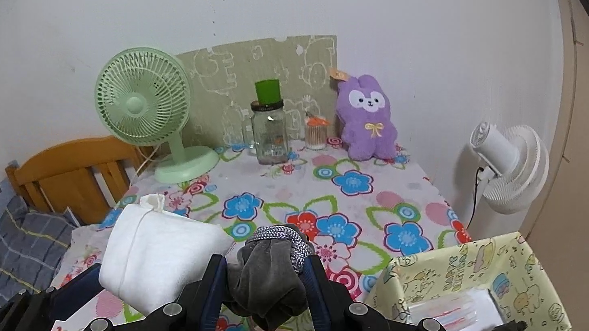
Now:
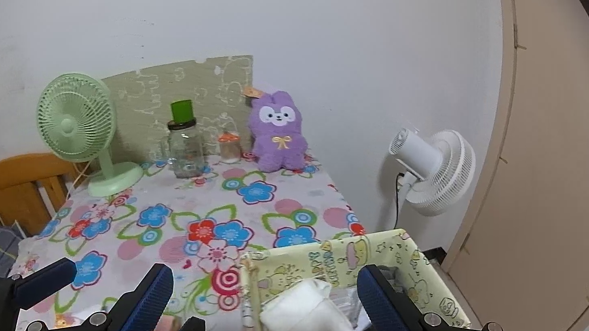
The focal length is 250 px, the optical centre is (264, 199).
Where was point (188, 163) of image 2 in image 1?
[274, 148]
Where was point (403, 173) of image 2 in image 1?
[482, 168]
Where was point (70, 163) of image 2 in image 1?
[133, 148]
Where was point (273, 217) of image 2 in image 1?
[377, 211]
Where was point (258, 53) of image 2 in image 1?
[341, 32]
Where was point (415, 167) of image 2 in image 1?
[494, 163]
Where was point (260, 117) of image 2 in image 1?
[351, 101]
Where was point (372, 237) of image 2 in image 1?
[497, 240]
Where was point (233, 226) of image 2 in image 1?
[337, 220]
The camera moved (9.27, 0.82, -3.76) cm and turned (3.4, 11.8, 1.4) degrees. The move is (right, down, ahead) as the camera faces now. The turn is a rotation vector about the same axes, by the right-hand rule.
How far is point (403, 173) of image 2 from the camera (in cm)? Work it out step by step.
Same point in image 1: (482, 168)
Lens distortion: too large to triangulate
Depth ≈ 68.4 cm
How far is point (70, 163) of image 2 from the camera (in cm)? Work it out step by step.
Same point in image 1: (133, 148)
Lens distortion: too large to triangulate
Depth ≈ 62.6 cm
